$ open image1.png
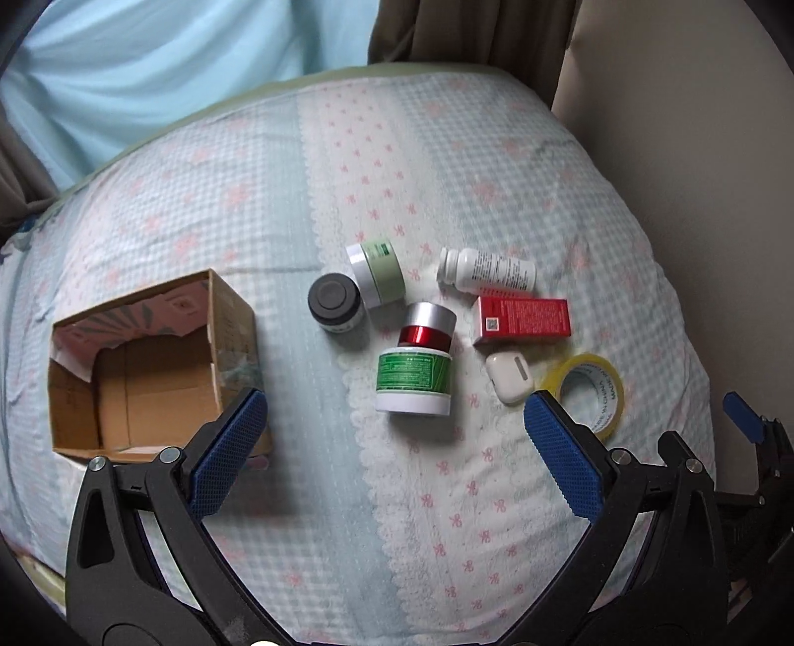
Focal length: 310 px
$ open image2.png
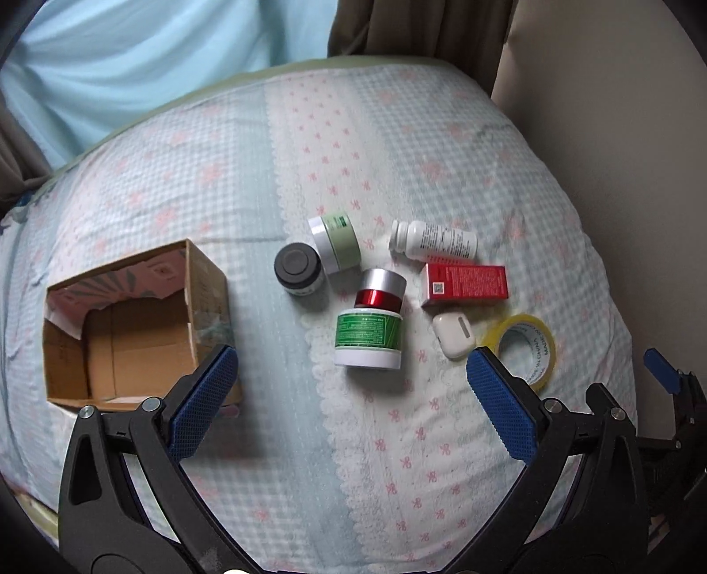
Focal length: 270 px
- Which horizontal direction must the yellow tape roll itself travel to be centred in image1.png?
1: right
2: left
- 2
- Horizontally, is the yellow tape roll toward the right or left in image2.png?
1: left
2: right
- 2
